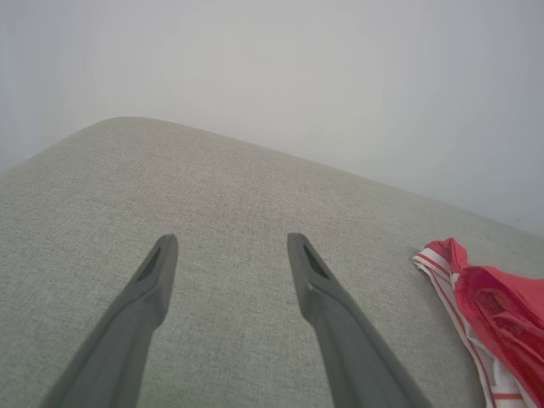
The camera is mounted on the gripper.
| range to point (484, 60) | 20.2 inches |
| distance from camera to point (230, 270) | 8.4 inches |
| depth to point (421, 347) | 8.2 inches |
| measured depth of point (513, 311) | 8.3 inches |
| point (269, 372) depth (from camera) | 6.8 inches |
